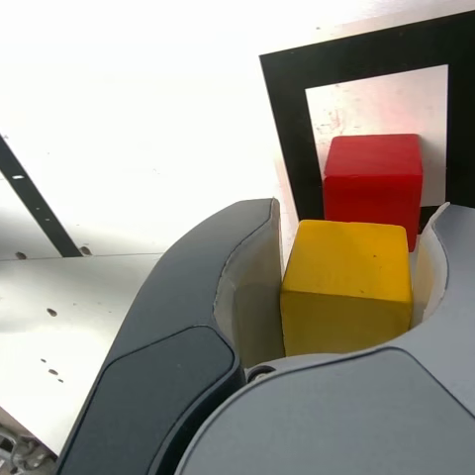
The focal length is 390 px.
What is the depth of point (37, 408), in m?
0.50
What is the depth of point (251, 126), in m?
0.20
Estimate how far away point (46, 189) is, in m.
0.25
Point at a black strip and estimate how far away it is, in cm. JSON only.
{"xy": [16, 179], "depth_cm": 25.2}
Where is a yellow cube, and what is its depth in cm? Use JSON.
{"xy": [346, 285], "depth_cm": 11.4}
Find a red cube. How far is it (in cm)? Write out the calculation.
Pixel: (374, 187)
Endpoints: (324, 192), (422, 192)
Size in pixels = 422 - 324 = 98 px
Physical size: about 3.9 cm
Depth = focal length * physical size / size in pixels = 390 * 3.9 / 98 = 15.5 cm
